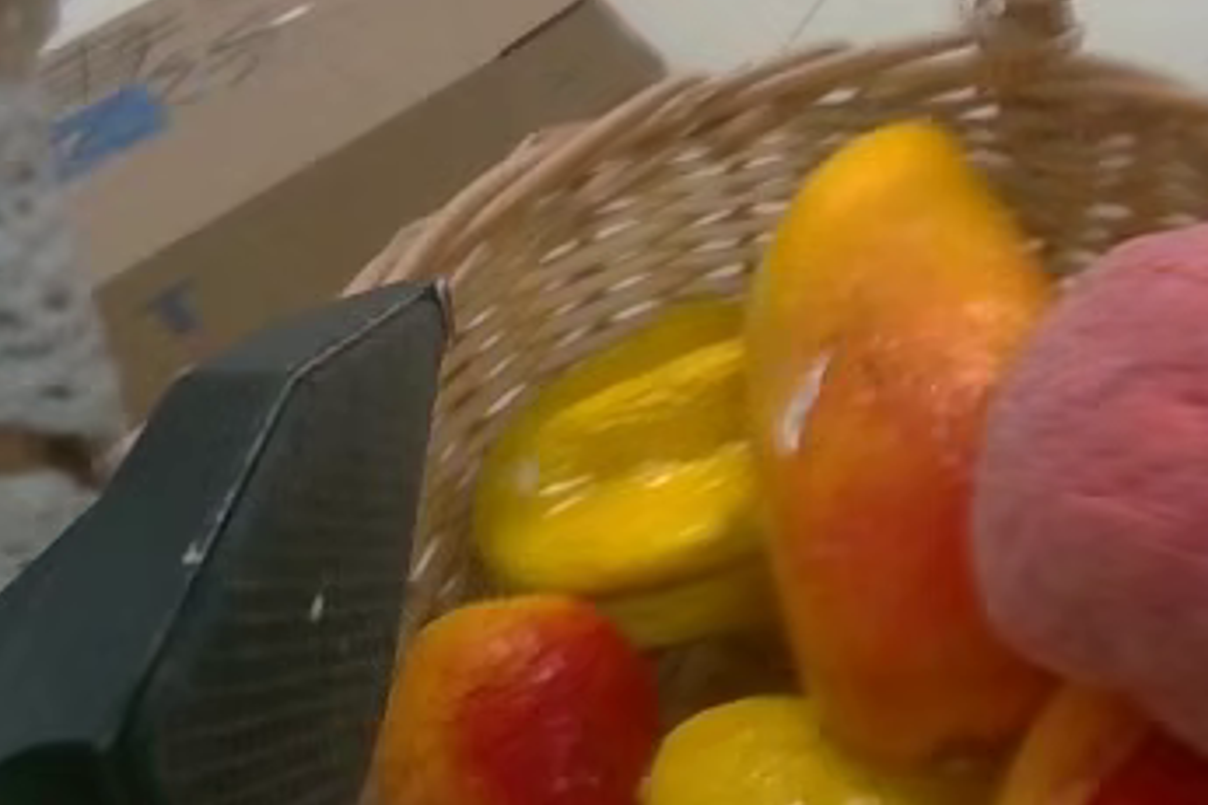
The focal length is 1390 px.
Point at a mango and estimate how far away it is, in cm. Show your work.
Pixel: (898, 288)
Opposite edges: (898, 127), (898, 761)
Apparent size = 761 - 127 = 634 px
Real size ≈ 11.3 cm
Distance from the camera = focal length · real size / apparent size = 1390 · 11.3 / 634 = 24.8 cm
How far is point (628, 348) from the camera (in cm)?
28.4
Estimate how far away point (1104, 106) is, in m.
0.253
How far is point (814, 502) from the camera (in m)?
0.218
